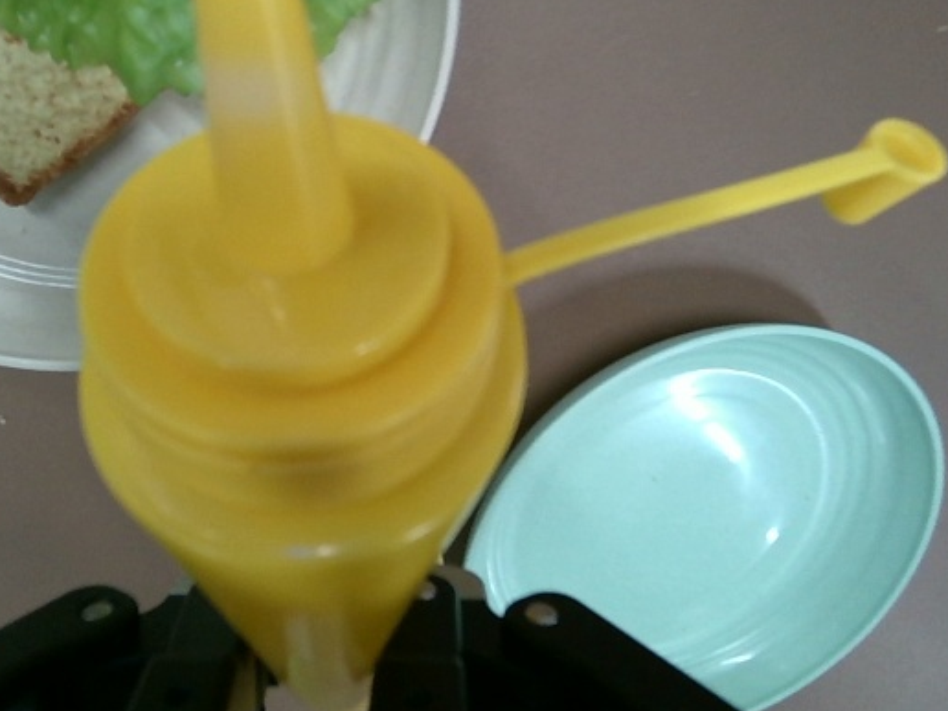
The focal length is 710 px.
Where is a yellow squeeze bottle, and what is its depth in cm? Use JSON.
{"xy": [304, 366], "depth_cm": 6.8}
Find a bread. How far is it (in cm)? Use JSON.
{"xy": [26, 114], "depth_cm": 17.6}
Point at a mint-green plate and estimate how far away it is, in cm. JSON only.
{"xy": [732, 491], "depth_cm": 29.1}
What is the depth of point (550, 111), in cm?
22.5
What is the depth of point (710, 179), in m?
0.243
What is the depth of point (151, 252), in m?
0.073
